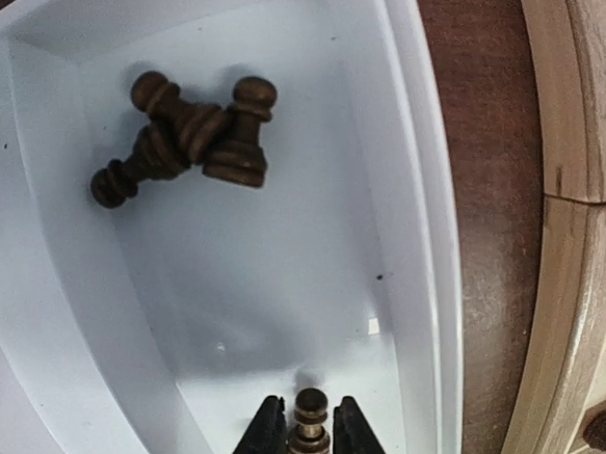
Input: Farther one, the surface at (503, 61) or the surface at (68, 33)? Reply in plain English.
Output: In terms of distance to the camera, between the surface at (503, 61) and the surface at (68, 33) the larger belongs to the surface at (503, 61).
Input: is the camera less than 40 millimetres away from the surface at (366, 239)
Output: Nope.
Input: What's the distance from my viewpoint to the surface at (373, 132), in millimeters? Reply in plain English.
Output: The picture puts the surface at (373, 132) at a depth of 80 millimetres.
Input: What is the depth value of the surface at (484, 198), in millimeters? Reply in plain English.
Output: The surface at (484, 198) lies at roughly 103 millimetres from the camera.
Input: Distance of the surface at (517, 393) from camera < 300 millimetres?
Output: Yep.
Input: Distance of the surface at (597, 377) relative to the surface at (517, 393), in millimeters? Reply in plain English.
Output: From the surface at (517, 393) to the surface at (597, 377) it is 38 millimetres.
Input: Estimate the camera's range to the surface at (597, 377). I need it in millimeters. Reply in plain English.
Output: From where the picture was taken, the surface at (597, 377) is about 95 millimetres away.
